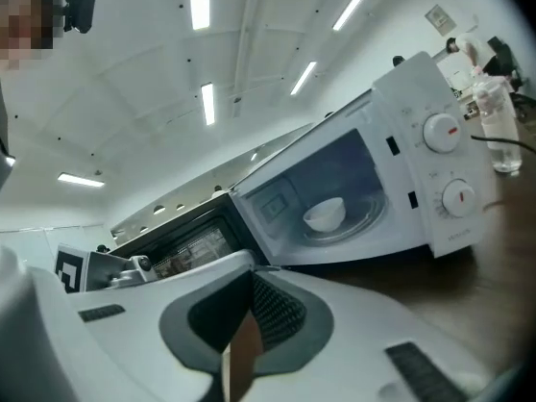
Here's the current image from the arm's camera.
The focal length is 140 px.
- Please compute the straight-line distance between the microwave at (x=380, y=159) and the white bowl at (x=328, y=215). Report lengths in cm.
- 15 centimeters
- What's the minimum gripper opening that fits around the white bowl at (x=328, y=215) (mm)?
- 81 millimeters
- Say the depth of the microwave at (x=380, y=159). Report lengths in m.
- 0.15 meters
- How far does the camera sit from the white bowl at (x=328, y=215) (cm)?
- 27 centimeters
